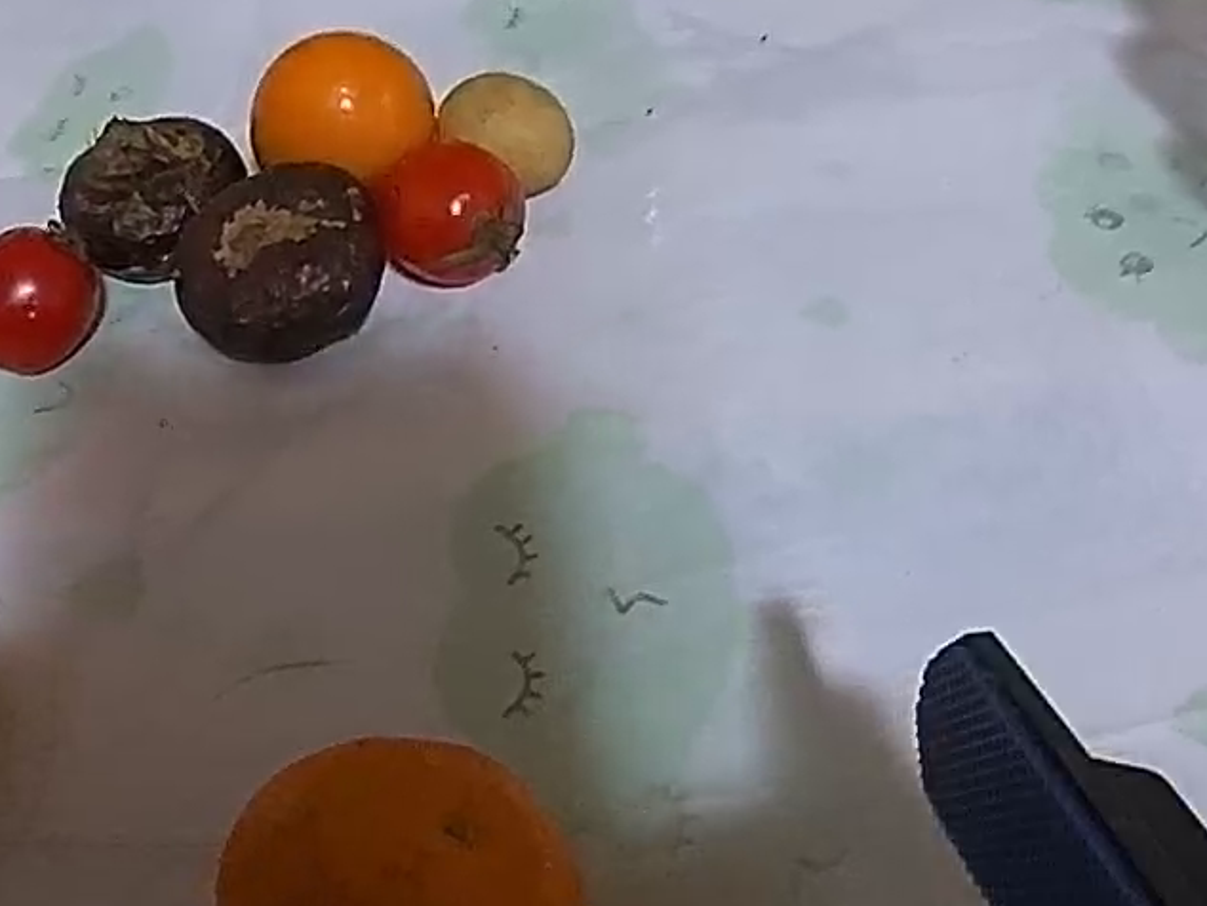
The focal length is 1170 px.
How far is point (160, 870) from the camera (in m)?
0.142
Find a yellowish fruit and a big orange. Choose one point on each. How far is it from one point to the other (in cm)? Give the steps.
Yellowish fruit: pixel (514, 117), depth ~ 22.9 cm
Big orange: pixel (345, 99), depth ~ 22.2 cm
Difference in the image plane ~ 3.3 cm
Depth difference = 22.9 - 22.2 = 0.7 cm
Straight-line distance = sqrt(difference in the image plane**2 + depth difference**2) = sqrt(3.3**2 + 0.7**2) = 3.4 cm
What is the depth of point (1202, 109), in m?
0.221
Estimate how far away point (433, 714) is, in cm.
15.4
